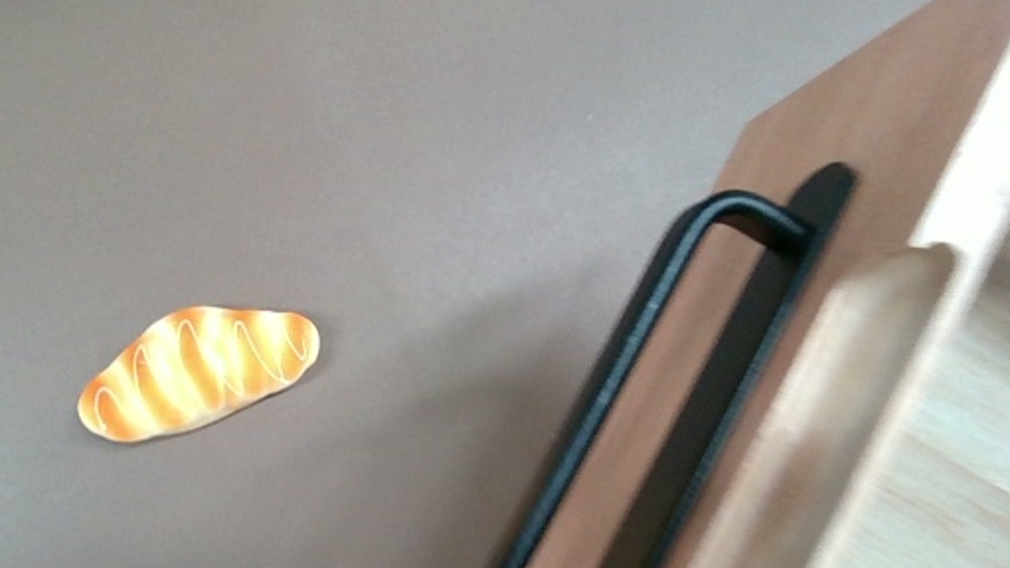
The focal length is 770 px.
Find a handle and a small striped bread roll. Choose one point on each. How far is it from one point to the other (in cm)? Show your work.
Handle: at (791, 232), depth ~ 20.3 cm
Small striped bread roll: at (206, 361), depth ~ 40.5 cm
Gap in the image plane ~ 21.2 cm
Depth gap = 40.5 - 20.3 = 20.2 cm
Total distance = sqrt(gap in the image plane**2 + depth gap**2) = sqrt(21.2**2 + 20.2**2) = 29.3 cm
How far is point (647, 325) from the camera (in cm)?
19.9
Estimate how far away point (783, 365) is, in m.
0.19
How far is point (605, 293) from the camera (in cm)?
46.3
